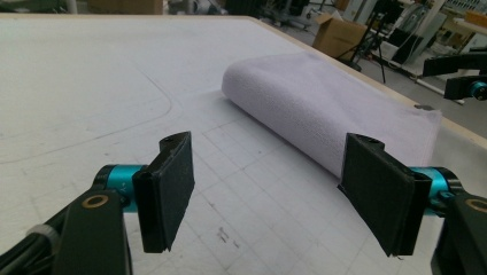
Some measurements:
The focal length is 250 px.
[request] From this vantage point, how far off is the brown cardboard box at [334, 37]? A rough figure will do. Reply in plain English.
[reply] The brown cardboard box at [334, 37] appears at a camera distance of 255 cm.
